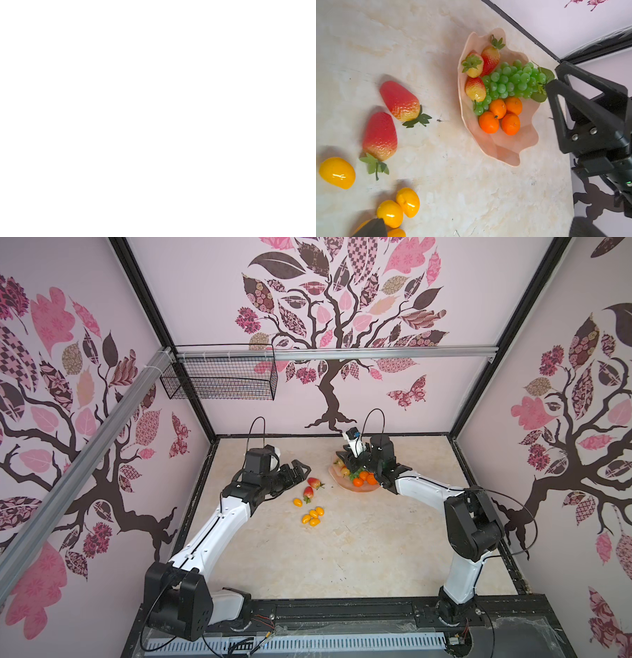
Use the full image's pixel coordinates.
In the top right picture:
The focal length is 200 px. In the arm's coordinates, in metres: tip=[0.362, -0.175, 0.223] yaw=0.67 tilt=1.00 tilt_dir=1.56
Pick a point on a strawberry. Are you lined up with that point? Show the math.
Strawberry: at (380, 136)
Spot straight below the gripper: (355, 196)
Offset right in the picture ≈ 0.013 m
Offset up in the picture ≈ 0.068 m
Picture right, in the arm's axes = (cos(yaw), sin(yaw)) = (cos(0.67), sin(0.67)) = (0.784, 0.621)
Picture up, in the arm's axes = (-sin(yaw), cos(yaw)) = (-0.621, 0.784)
Move = offset right × picture right + offset up × picture up = 0.013 × (0.784, 0.621) + 0.068 × (-0.621, 0.784) = (-0.032, 0.061) m
Target = tip + move = (0.362, -0.175) + (-0.032, 0.061) = (0.330, -0.114) m
Length of the move = √((-0.032)² + 0.061²) = 0.069 m
Lined up (within 0.02 m)? 0.069 ≥ 0.02, so no
